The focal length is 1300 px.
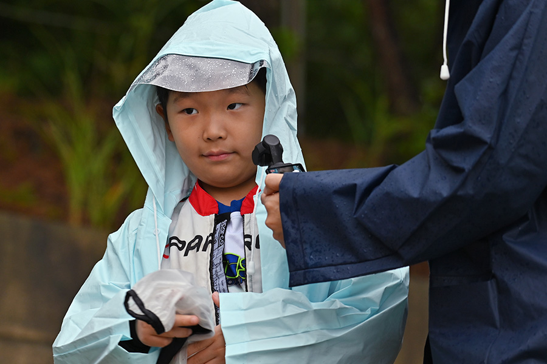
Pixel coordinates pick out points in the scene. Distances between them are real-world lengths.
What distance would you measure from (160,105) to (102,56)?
21.3 feet

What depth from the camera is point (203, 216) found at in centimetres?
434

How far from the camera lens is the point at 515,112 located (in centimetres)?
281

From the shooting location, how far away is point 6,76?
11836mm

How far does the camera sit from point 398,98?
10820mm

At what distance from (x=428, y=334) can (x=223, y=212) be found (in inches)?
45.4

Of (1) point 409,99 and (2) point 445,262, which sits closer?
(2) point 445,262

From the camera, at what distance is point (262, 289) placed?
3.99 meters

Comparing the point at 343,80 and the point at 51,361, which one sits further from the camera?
the point at 343,80

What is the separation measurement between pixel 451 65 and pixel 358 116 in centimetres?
791

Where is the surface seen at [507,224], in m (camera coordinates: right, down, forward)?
(0.54, 0.10, 3.00)

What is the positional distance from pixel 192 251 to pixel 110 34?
7664 mm

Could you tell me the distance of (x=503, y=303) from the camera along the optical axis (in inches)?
118

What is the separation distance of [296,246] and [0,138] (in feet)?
26.1

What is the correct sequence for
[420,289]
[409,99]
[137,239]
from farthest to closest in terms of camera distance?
[409,99] → [420,289] → [137,239]

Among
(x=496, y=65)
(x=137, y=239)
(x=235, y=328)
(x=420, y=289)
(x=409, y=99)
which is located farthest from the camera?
(x=409, y=99)

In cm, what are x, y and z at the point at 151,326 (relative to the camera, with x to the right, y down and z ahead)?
(-32, 38, 344)

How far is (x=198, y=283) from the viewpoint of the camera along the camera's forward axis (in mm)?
4098

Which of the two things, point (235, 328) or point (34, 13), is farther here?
point (34, 13)

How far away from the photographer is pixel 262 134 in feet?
14.0

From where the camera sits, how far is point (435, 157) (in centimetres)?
299

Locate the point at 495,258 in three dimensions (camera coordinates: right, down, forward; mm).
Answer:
(520, 180, 3033)

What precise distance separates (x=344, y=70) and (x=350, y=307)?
902 centimetres
